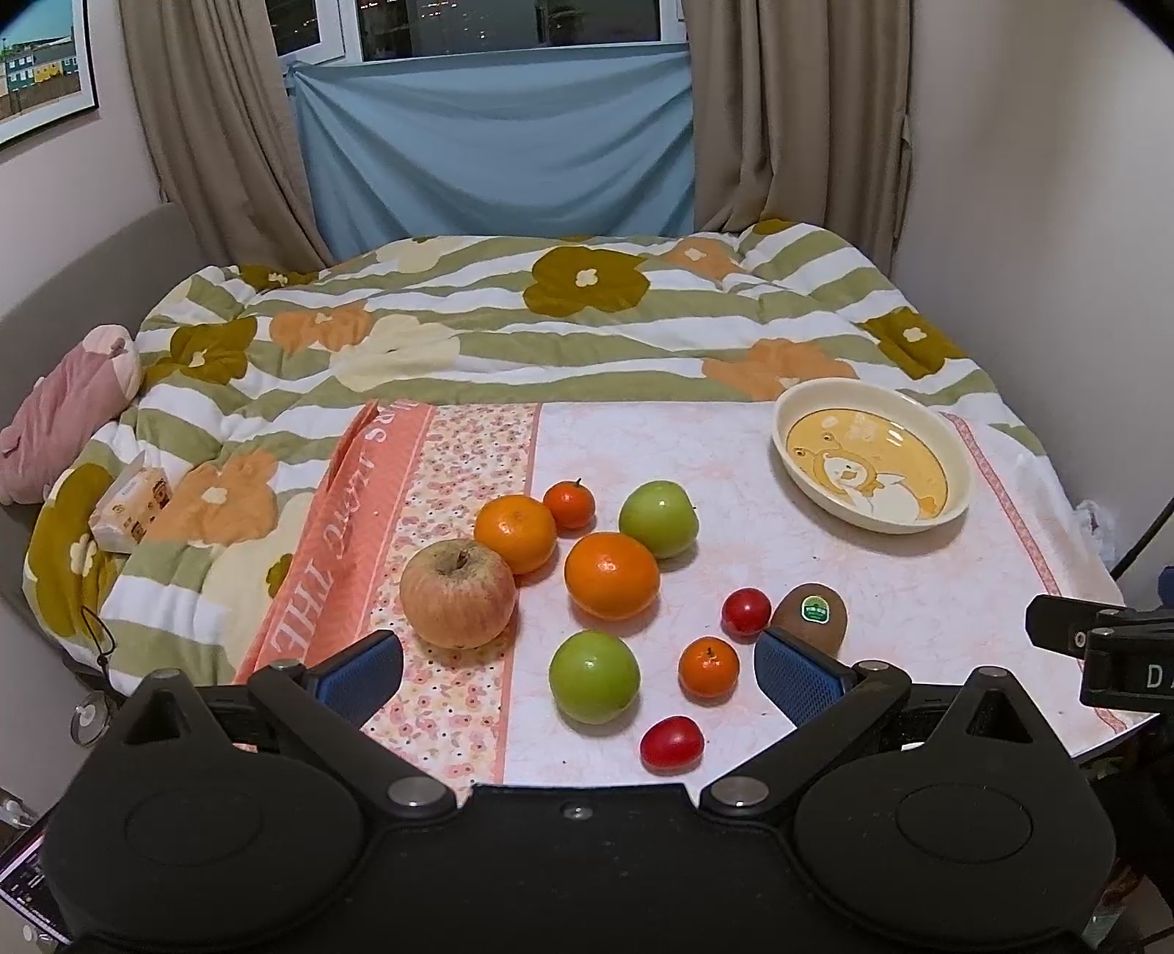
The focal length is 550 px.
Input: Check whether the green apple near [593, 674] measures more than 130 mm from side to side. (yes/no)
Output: No.
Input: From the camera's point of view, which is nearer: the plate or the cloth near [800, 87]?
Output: The plate.
